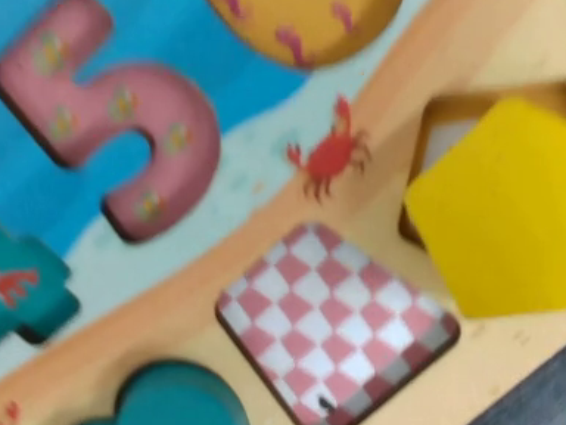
distance between the surface at x=466, y=391 and the surface at x=46, y=391: 6.9 centimeters
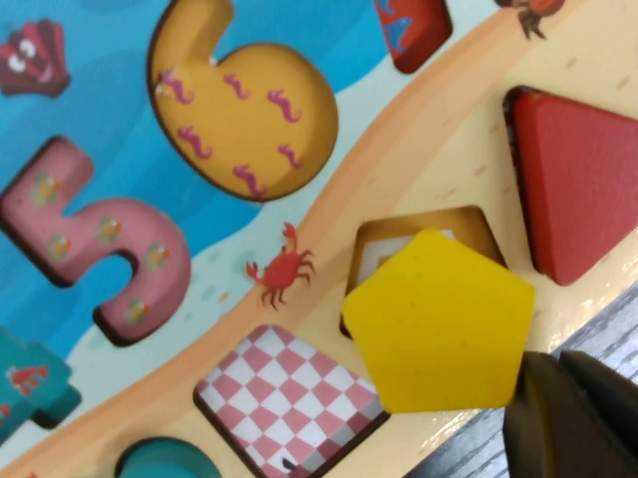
distance between the surface at x=467, y=350 and the surface at x=51, y=37: 8.9 centimeters
